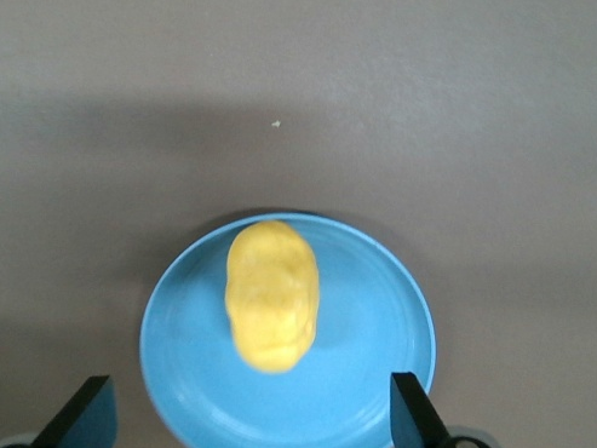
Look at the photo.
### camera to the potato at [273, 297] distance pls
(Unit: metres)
It's about 0.267 m away.

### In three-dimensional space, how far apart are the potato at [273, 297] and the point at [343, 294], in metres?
Around 0.072 m, point to point.

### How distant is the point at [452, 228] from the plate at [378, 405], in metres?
approx 0.136 m

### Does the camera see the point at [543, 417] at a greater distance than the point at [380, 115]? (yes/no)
yes

